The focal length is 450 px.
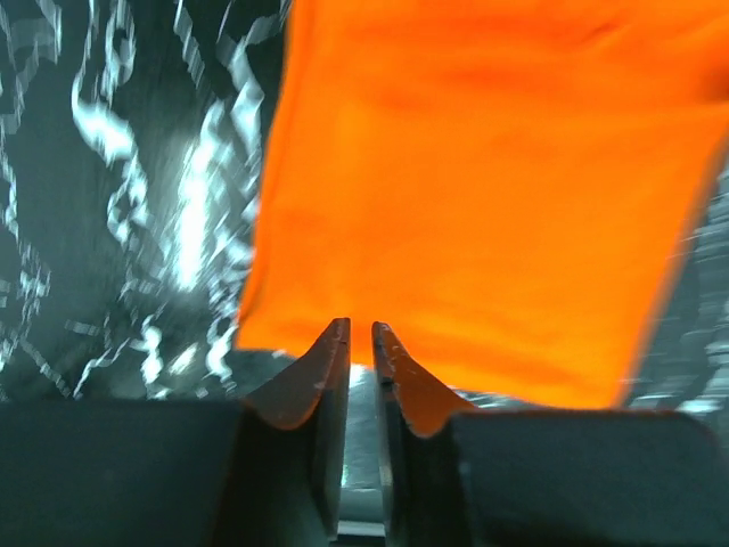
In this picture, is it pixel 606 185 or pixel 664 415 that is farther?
pixel 606 185

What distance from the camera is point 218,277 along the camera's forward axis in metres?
0.21

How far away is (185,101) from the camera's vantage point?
192 mm

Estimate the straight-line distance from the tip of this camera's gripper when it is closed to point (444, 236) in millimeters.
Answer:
81

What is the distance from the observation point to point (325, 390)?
3.46 inches

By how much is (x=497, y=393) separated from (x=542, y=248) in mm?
80

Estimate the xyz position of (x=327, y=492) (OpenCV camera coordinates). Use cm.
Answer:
(-0.7, 4.1, 8.5)

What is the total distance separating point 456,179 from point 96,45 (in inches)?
6.42

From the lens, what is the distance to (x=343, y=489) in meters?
0.26

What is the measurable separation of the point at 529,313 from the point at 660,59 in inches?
5.08

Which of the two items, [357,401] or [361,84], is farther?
[357,401]

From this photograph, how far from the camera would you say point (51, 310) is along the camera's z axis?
0.691 ft

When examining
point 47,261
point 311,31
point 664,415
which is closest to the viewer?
point 664,415

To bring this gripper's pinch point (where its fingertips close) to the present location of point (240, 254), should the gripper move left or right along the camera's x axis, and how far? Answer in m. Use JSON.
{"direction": "left", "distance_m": 0.058}

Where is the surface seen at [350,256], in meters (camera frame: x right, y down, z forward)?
(-0.007, -0.010, 0.207)

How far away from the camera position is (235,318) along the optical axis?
221 mm

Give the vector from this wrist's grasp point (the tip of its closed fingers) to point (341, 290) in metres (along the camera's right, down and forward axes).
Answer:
(-0.010, -0.014, 0.061)

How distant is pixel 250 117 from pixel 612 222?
0.588ft

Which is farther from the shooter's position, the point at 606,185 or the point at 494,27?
the point at 606,185

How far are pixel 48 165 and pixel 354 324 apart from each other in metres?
0.15

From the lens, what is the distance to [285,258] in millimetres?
202

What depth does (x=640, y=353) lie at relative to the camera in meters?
0.25

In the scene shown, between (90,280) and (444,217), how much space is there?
0.557 feet

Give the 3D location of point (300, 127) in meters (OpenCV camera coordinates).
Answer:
(-0.028, -0.064, 0.188)

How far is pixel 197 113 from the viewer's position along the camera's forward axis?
0.19 meters

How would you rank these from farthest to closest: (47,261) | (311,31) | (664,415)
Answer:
(47,261), (311,31), (664,415)

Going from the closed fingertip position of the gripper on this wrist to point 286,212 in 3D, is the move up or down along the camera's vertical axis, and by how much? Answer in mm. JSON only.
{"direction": "up", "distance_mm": 48}
